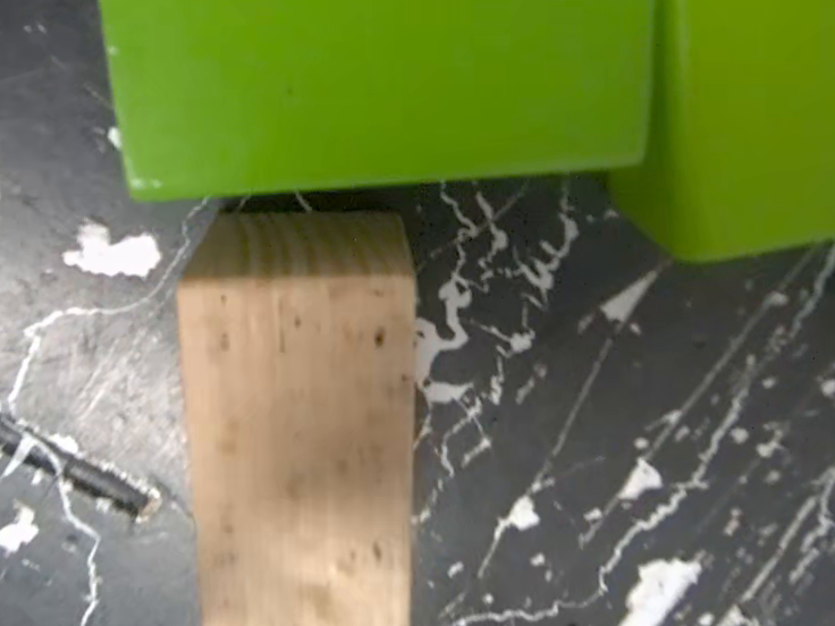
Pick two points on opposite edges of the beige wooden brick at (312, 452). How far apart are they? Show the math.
True size ≈ 2.9 cm
Endpoints: (188, 456), (414, 450)
Apparent size = sqrt((414 - 188)^2 + (456 - 450)^2) = 226 px
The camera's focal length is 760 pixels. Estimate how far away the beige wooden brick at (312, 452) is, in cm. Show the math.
Depth = focal length * true size / apparent size = 760 * 2.9 / 226 = 9.8 cm
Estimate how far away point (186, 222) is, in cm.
12.0
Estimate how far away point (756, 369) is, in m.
0.130
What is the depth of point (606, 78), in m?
0.086
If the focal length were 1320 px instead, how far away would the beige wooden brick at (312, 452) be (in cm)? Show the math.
Depth = focal length * true size / apparent size = 1320 * 2.9 / 226 = 16.9 cm
